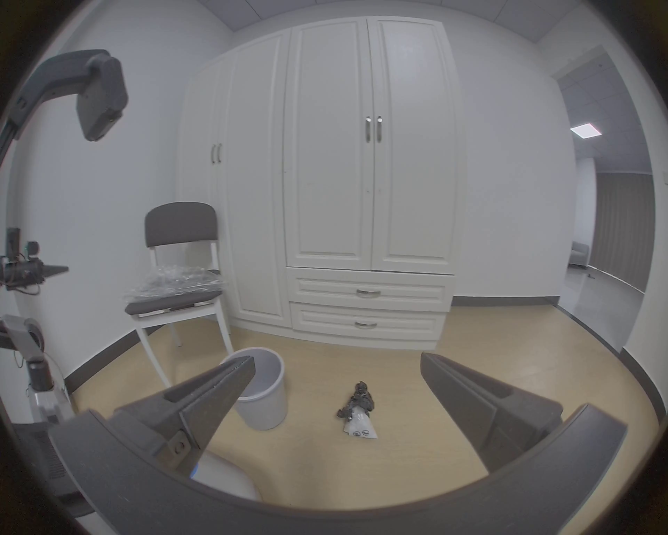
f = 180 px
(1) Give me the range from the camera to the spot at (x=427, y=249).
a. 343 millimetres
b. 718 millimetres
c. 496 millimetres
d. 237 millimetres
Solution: b. 718 millimetres
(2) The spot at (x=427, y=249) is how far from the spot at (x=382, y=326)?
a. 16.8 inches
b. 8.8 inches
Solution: a. 16.8 inches
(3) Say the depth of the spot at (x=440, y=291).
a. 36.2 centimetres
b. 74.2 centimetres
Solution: b. 74.2 centimetres
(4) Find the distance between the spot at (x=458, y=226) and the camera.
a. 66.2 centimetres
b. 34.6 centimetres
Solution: a. 66.2 centimetres
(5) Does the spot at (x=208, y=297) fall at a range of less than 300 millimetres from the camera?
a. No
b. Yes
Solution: a. No
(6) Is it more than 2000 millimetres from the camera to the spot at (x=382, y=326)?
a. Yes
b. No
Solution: b. No
